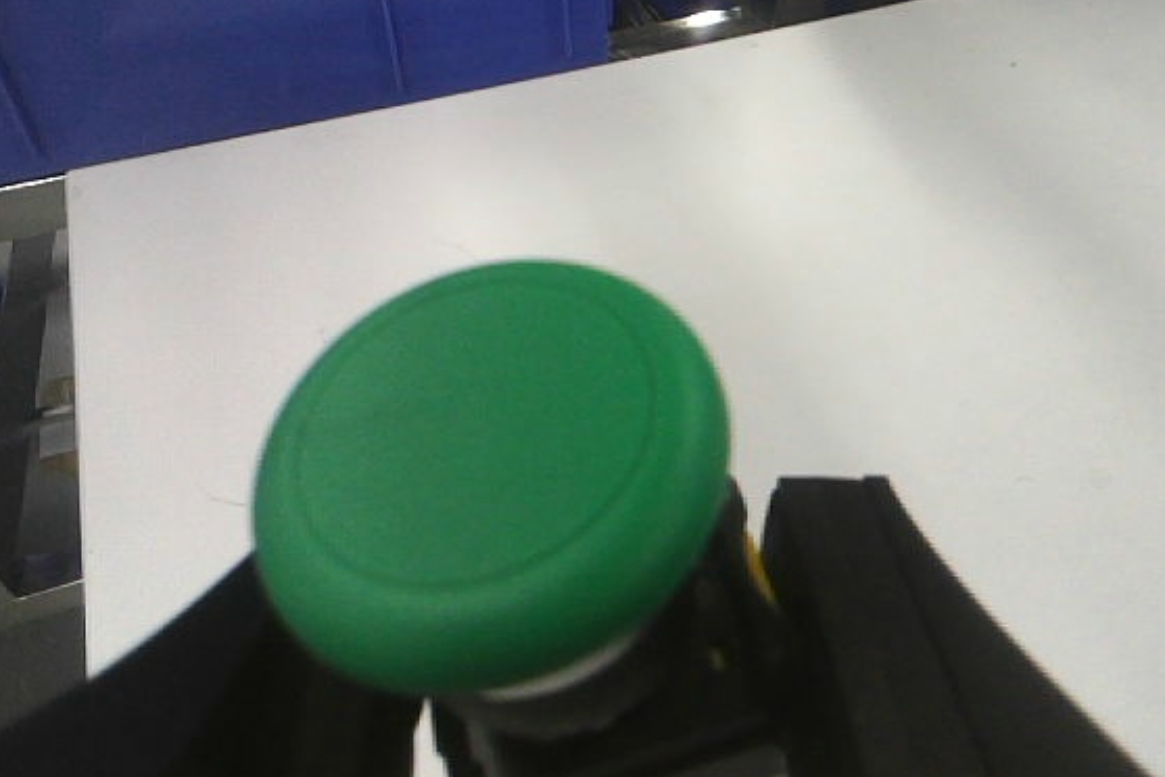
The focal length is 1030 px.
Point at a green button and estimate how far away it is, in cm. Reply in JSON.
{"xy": [491, 462], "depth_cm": 7.7}
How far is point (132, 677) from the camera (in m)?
0.080
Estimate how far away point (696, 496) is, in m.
0.078
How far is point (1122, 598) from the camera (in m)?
0.355
